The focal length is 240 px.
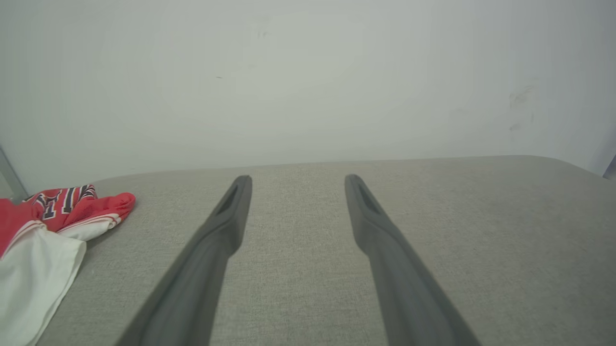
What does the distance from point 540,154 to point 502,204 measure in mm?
630

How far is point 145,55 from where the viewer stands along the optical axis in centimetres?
51.0

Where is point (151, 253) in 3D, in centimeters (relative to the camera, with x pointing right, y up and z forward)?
(-17.8, -10.0, 26.3)

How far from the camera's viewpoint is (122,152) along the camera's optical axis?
59.3cm

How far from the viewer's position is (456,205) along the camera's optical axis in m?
0.339

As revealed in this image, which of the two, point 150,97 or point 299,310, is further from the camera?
point 150,97

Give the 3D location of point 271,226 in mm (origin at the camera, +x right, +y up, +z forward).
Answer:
(-45, -77, 300)

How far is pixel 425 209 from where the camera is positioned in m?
0.330

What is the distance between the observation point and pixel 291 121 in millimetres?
606

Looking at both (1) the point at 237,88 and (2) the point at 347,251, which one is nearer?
(2) the point at 347,251

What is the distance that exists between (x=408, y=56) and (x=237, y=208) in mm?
626

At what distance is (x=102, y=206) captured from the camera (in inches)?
12.08

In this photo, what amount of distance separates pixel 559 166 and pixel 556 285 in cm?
42.7

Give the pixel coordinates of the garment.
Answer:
(52, 225)

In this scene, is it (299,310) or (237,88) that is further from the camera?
(237,88)

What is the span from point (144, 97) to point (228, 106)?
0.196 m

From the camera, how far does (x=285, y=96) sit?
0.578 m

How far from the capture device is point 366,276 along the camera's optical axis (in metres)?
0.237
